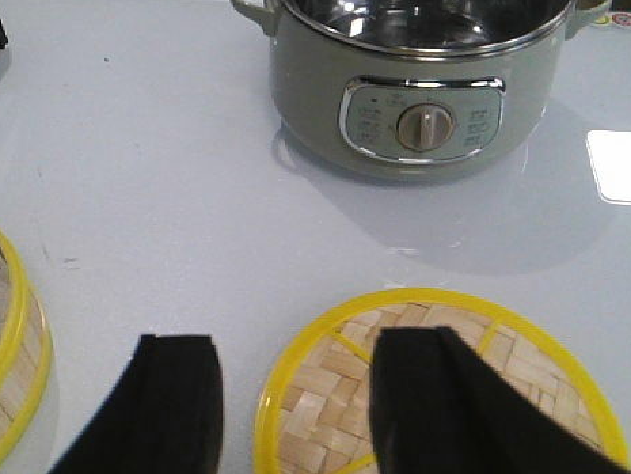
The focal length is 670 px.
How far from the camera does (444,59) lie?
462 millimetres

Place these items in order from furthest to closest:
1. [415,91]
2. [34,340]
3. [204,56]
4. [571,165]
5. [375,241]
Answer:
[204,56] > [571,165] > [375,241] > [415,91] > [34,340]

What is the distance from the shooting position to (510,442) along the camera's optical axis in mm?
81

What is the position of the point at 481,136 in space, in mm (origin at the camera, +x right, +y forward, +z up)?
(125, 510, 76)

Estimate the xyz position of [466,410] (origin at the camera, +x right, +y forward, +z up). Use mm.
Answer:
(20, 93, -23)

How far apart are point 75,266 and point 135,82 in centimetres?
23.4

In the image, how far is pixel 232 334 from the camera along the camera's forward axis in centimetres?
47.6

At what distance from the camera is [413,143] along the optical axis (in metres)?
0.502

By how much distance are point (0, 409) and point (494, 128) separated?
1.272ft

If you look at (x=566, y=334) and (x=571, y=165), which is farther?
(x=571, y=165)

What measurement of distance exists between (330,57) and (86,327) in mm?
262

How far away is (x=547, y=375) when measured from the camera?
17.20 inches

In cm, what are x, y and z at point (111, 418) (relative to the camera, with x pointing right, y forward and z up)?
(-2.7, 8.9, -2.4)

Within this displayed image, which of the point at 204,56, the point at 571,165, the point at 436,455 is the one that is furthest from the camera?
the point at 204,56

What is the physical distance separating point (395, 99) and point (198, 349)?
1.312 feet

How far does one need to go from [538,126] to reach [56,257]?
1.448 feet

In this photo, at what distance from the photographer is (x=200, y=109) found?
2.081 feet

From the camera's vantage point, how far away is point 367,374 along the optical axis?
16.80 inches

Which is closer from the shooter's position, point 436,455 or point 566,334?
point 436,455

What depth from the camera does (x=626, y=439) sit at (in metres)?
0.439

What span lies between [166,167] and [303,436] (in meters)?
0.280

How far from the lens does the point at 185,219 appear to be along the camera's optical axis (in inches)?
21.39

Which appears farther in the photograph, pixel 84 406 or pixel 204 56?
pixel 204 56
